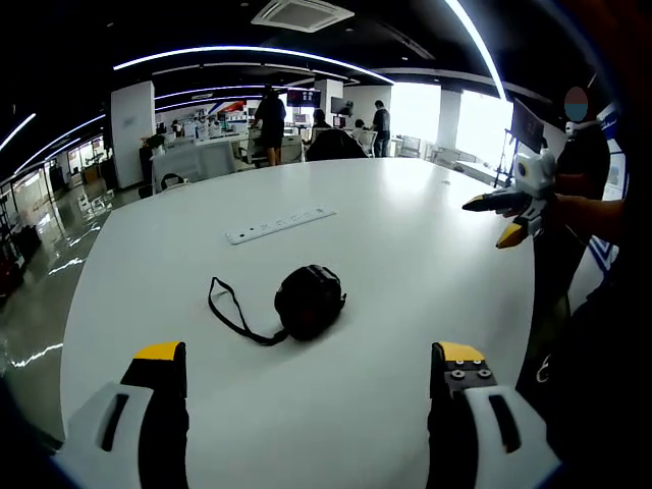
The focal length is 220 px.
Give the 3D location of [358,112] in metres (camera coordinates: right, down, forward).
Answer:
(1.269, -4.126, 5.686)

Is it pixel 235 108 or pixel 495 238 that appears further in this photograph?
pixel 235 108

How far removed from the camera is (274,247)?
44.3 cm

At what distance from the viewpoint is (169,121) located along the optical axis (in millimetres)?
4453

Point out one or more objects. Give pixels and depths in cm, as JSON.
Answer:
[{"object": "tape measure", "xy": [309, 301], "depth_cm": 24.1}, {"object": "thin black strap", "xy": [276, 338], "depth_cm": 26.2}]

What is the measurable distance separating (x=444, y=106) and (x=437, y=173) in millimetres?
4639

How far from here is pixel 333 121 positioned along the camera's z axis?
3.868 meters

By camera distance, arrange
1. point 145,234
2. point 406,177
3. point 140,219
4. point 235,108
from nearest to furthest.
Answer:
1. point 145,234
2. point 140,219
3. point 406,177
4. point 235,108

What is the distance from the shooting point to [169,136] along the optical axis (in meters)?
3.610

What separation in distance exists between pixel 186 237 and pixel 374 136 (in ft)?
12.525

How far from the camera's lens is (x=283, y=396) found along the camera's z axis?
7.79 inches

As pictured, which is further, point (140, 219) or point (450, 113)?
point (450, 113)

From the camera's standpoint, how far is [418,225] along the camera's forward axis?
0.566 metres

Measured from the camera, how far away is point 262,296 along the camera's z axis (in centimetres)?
32.7

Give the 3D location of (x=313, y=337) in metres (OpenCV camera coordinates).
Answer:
(-0.006, 0.125, 0.271)

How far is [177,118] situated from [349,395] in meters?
7.230

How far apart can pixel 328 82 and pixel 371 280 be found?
682.6cm

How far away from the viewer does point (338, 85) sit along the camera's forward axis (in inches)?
206.45
